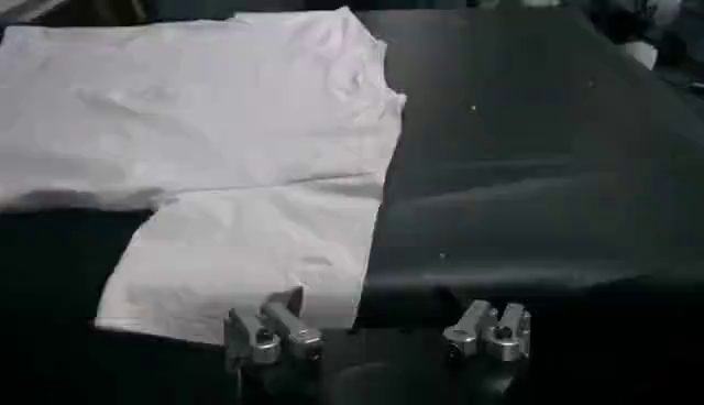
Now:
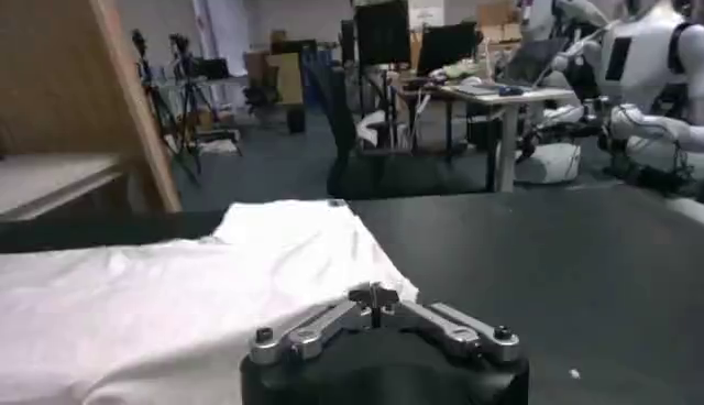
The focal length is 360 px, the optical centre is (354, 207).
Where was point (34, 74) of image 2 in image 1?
out of view
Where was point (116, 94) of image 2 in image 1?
out of view
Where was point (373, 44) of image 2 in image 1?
out of view
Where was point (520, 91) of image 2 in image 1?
out of view
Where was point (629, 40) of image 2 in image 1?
out of view
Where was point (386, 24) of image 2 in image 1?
out of view
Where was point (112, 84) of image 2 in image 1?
out of view
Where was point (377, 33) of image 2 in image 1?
out of view
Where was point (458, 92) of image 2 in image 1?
out of view
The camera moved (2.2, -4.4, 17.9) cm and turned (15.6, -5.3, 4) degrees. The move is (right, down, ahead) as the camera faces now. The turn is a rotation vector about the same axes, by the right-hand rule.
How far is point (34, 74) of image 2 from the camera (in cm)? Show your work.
Match in image 1: out of view, so can't triangulate
Depth by eye: about 123.9 cm
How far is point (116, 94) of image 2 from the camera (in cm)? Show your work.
Match in image 1: out of view, so can't triangulate
Depth by eye: about 125.6 cm
